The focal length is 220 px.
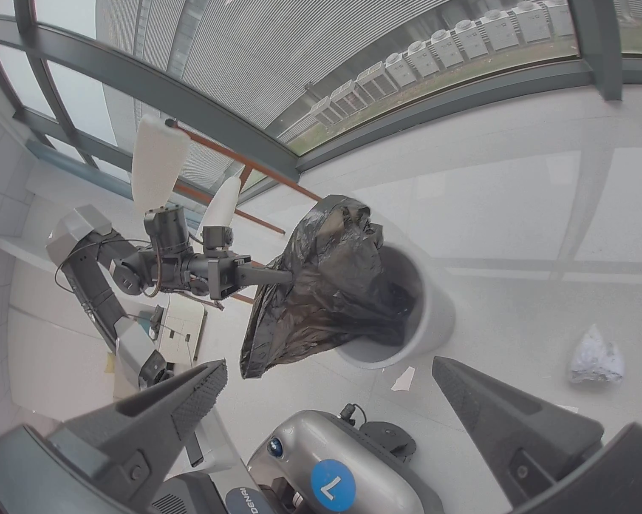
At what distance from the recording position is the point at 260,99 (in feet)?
2.952

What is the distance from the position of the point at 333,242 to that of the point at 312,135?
1.056 metres

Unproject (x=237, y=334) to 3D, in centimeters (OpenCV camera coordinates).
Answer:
(-53.3, 49.1, 131.5)

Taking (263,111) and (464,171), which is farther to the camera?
(263,111)

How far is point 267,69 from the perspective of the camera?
2.381ft

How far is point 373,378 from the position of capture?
1.849ft

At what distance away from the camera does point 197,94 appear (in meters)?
0.872

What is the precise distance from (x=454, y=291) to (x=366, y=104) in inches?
31.99

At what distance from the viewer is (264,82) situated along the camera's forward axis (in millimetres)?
795

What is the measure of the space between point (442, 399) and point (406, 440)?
0.418ft

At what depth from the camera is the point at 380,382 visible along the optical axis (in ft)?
1.781

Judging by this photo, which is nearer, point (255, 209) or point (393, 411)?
point (393, 411)

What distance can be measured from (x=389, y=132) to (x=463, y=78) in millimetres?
351

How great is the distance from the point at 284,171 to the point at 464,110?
96.5 centimetres

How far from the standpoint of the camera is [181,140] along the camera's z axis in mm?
539

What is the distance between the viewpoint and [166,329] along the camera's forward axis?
5.446ft

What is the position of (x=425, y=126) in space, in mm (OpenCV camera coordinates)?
(378, -475, 687)

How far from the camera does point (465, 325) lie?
439mm

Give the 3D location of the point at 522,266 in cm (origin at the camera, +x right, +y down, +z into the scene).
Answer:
(44.0, 2.2, 37.3)

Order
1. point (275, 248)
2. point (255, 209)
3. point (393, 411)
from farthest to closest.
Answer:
point (255, 209) → point (275, 248) → point (393, 411)

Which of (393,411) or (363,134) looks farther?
(363,134)

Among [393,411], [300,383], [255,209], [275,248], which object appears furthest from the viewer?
[255,209]

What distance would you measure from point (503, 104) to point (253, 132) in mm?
1135
